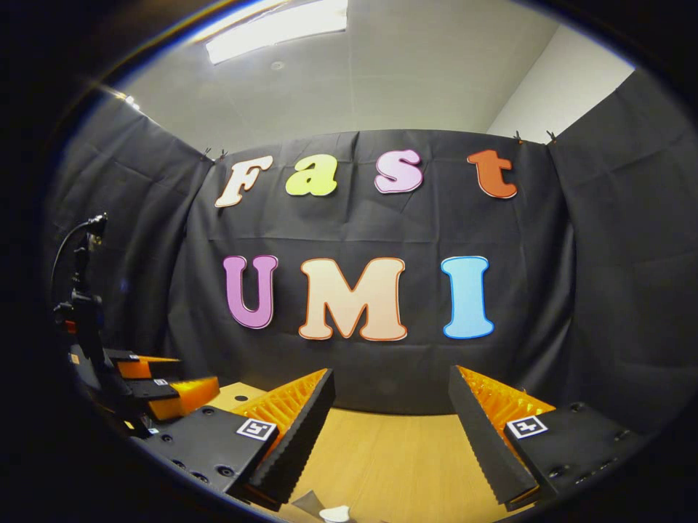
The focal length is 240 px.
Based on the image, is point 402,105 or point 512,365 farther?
point 402,105

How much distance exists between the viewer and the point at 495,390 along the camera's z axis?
0.091 metres

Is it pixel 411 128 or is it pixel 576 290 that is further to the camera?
pixel 411 128

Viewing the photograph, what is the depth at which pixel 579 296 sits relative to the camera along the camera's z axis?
53.7 cm

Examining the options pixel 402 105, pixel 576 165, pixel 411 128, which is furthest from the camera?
pixel 411 128

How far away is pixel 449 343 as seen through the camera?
0.683 meters

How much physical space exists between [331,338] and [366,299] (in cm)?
19.9

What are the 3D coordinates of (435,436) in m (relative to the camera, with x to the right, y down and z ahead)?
(0.227, 0.611, 0.489)

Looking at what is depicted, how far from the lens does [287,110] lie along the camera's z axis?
2061 millimetres

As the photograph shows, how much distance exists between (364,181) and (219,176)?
2.971ft

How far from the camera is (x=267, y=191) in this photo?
1016mm

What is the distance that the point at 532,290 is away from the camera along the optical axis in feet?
2.060

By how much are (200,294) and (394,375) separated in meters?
0.936

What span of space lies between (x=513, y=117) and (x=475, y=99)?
0.491 metres

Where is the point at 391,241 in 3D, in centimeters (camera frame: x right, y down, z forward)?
(15.2, -8.2, 83.3)

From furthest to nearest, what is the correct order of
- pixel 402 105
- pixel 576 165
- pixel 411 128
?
pixel 411 128, pixel 402 105, pixel 576 165

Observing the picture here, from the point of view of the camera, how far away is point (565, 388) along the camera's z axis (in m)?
0.464

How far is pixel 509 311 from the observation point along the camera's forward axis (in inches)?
25.23

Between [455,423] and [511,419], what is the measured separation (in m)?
0.773

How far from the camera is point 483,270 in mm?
712

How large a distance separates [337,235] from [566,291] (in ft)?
3.016

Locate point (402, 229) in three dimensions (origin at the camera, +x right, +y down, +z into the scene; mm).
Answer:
(194, -136, 839)
